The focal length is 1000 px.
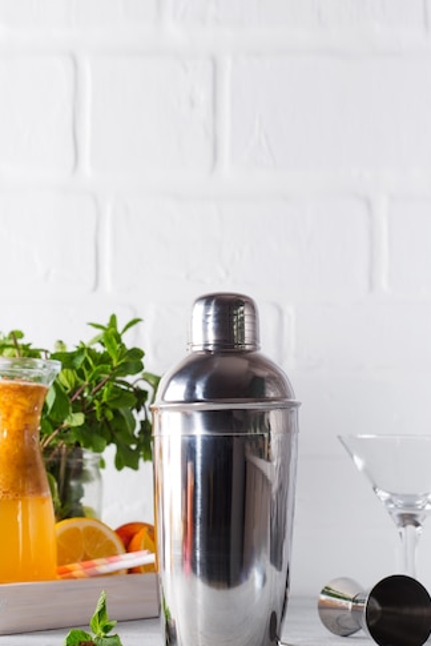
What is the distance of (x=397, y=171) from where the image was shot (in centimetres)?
132

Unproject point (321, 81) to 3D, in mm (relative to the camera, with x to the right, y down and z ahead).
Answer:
(141, -322, 1337)

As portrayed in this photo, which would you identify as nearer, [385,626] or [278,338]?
[385,626]

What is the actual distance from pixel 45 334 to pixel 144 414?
0.17 meters

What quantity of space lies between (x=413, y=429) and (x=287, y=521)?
1.83ft

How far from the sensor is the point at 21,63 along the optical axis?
136cm

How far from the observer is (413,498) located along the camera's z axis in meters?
1.09

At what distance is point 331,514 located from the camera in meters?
1.29

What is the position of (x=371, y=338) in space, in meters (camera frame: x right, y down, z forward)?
(0.20, 0.02, 1.30)

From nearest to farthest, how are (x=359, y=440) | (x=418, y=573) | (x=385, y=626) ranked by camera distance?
(x=385, y=626)
(x=359, y=440)
(x=418, y=573)

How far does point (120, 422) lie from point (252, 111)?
0.46 m

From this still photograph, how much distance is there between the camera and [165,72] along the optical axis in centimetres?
135

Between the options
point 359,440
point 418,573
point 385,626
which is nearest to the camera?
point 385,626

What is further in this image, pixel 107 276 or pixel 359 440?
pixel 107 276

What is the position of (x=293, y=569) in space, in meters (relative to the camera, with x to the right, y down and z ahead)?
(0.10, 0.31, 1.28)

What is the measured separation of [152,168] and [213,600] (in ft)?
2.40

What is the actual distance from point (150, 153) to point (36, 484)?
53cm

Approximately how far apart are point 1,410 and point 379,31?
0.73 metres

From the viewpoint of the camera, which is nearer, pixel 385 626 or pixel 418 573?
pixel 385 626

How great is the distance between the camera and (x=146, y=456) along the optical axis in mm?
1198

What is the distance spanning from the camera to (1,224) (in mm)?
1343

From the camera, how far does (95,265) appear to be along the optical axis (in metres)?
1.33

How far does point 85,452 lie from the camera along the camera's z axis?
1.15 meters
